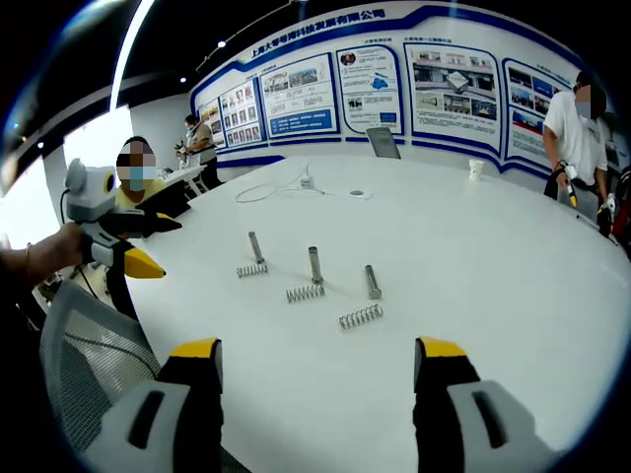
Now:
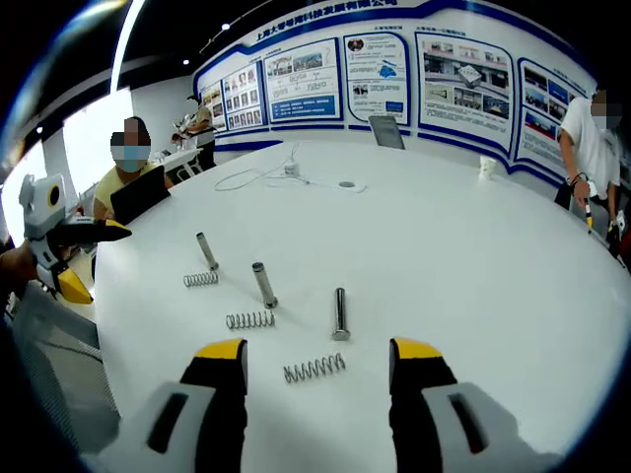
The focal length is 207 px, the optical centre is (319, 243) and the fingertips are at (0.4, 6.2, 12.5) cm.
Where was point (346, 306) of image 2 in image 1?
[375, 276]
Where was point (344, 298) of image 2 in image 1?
[373, 271]
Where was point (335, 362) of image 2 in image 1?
[376, 309]
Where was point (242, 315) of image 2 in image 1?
[298, 289]
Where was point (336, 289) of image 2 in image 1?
[365, 266]
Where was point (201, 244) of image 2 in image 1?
[252, 242]
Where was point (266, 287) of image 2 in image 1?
[316, 267]
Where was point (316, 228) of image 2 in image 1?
[340, 227]
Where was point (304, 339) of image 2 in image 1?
[347, 301]
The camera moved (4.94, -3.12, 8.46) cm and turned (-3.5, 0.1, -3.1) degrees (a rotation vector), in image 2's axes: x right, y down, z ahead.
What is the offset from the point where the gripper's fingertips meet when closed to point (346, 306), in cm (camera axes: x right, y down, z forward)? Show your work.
Match in image 1: (375, 276)
Lens distortion: small
Without the rotation = (375, 276) rotated by (3.5, -0.1, 3.1) degrees = (373, 266)
Shift in y = 266 − 306 = -40 px
Pixels from centre = 266 − 243 = 23 px
Depth = (focal length × move down − pixels from centre × move ahead) / shift = (207 × (-3.12) − 23 × 8.46) / (-40) = (-645.84 − 194.58) / (-40) = -840.42 / (-40) = 21.0 cm
Right of the camera ≈ 2.9 cm
Down from the camera ≈ 6.7 cm
Offset = (right, down, depth) − fingertips = (2.9, 6.7, 21.0) − (0.4, 6.2, 12.5) = (2.5, 0.5, 8.5) cm
Between the fingers? no
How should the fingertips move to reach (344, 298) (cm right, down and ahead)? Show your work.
Match in image 1: (373, 271)
Lens distortion: small
Without the rotation = (373, 271) rotated by (3.5, -0.1, 3.1) degrees = (371, 261)
Shift in y = 261 − 298 = -37 px
Pixels from centre = 261 − 243 = 18 px
Depth = (focal length × move down − pixels from centre × move ahead) / shift = (207 × (-3.12) − 18 × 8.46) / (-37) = (-645.84 − 152.28) / (-37) = -798.12 / (-37) = 21.6 cm
Right of the camera ≈ 2.7 cm
Down from the camera ≈ 5.9 cm
Offset = (right, down, depth) − fingertips = (2.7, 5.9, 21.6) − (0.4, 6.2, 12.5) = (2.3, -0.3, 9.1) cm
Between the fingers? no
